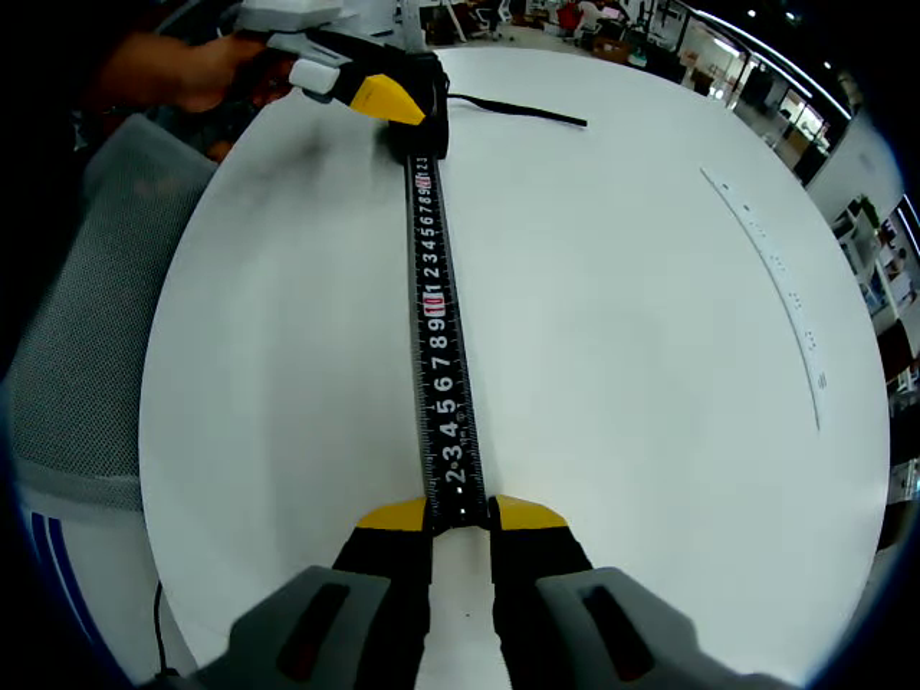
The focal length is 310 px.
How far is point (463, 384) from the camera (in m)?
0.126
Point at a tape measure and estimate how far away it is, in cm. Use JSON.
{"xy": [452, 467], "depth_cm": 11.2}
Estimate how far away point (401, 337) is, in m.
0.151
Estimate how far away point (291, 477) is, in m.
0.127
